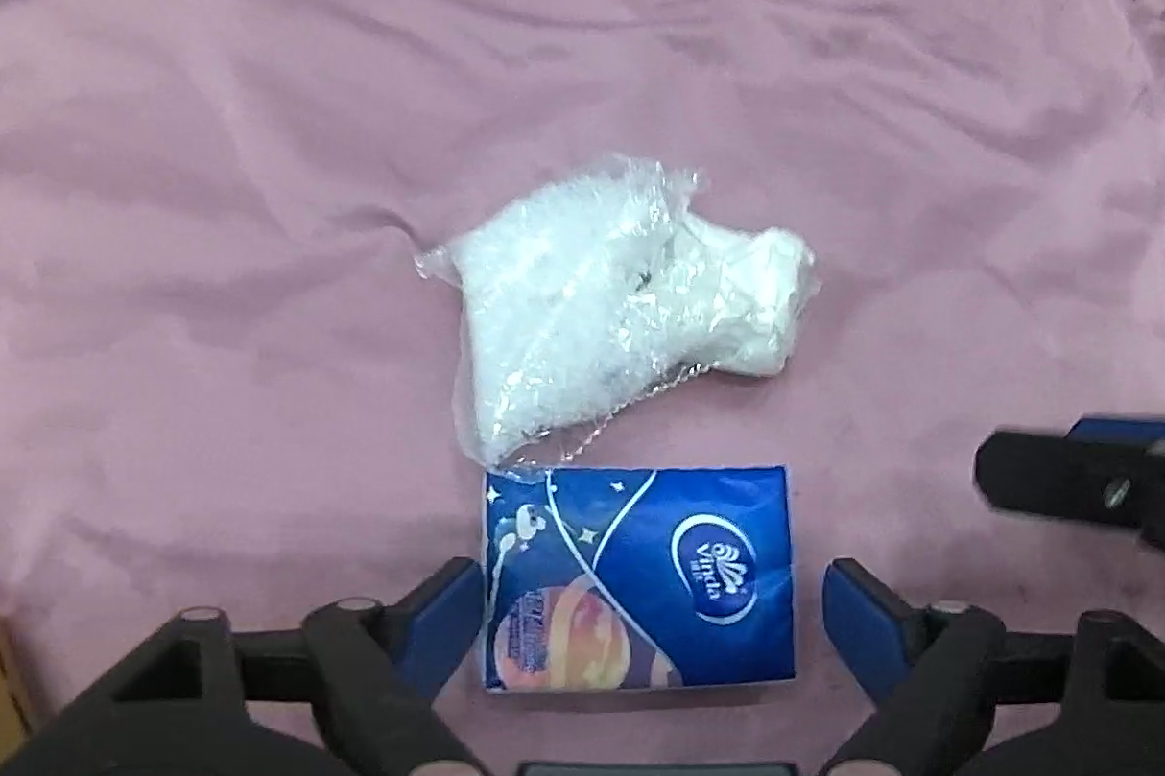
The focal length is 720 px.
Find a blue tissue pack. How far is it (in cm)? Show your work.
Pixel: (617, 576)
Edges: (639, 470), (639, 688)
Size in pixels = 688 - 470 = 218 px
Real size ≈ 4.8 cm
Depth = focal length * real size / size in pixels = 720 * 4.8 / 218 = 15.9 cm
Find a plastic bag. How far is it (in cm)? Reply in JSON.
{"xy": [602, 295], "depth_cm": 17.0}
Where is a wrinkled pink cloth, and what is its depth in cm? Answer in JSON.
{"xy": [180, 161], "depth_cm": 18.9}
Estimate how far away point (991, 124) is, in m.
0.258
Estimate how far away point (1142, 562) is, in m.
0.196
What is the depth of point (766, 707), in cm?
16.8
